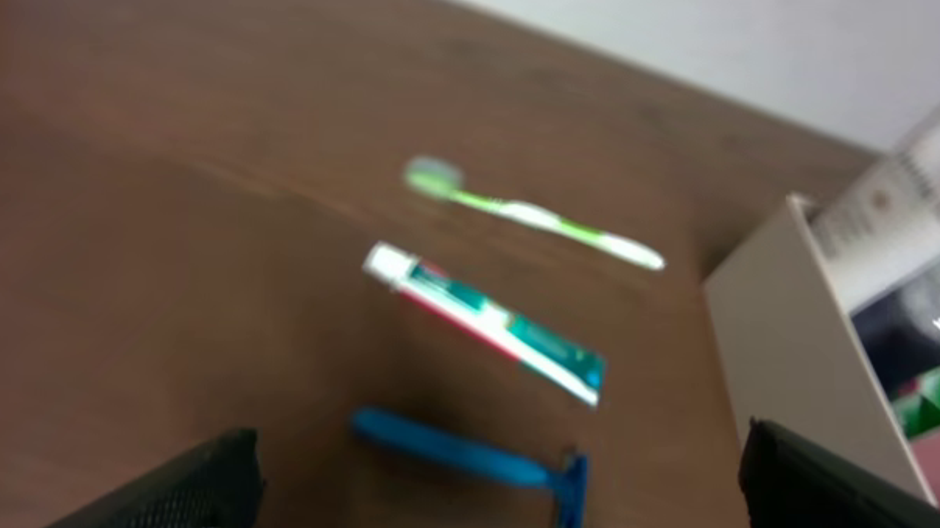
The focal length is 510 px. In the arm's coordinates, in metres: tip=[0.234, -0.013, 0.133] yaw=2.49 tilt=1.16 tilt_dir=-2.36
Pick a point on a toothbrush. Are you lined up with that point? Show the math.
Toothbrush: pixel (433, 176)
Going straight down, the gripper lands: below the picture
Gap right in the picture ≈ 0.001 m
Gap up in the picture ≈ 0.232 m
Picture right, in the arm's axes = (cos(yaw), sin(yaw)) = (cos(2.49), sin(2.49)) = (-0.795, 0.606)
Picture up, in the arm's axes = (-sin(yaw), cos(yaw)) = (-0.606, -0.795)
Move = gap right × picture right + gap up × picture up = 0.001 × (-0.795, 0.606) + 0.232 × (-0.606, -0.795) = (-0.141, -0.184) m
Target = tip + move = (0.234, -0.013) + (-0.141, -0.184) = (0.093, -0.197) m
Distance to move = √((-0.141)² + (-0.184)²) = 0.232 m
Lined up (within 0.02 m)? 0.232 ≥ 0.02, so no
